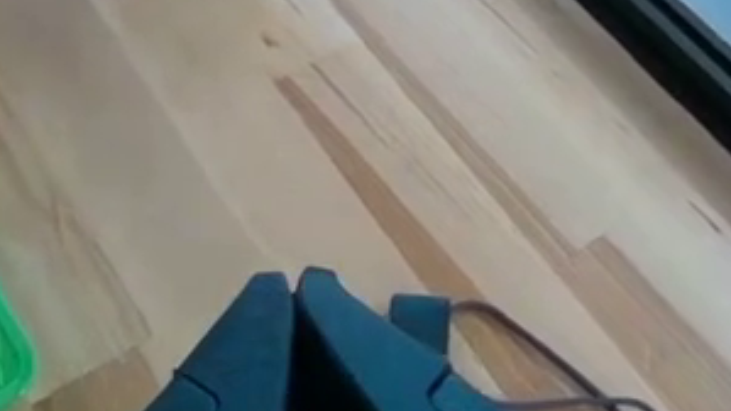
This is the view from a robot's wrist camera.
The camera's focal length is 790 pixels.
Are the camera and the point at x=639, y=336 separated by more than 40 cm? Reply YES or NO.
NO.
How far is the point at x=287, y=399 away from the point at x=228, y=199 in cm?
21.8
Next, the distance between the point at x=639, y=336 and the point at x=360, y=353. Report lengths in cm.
23.5
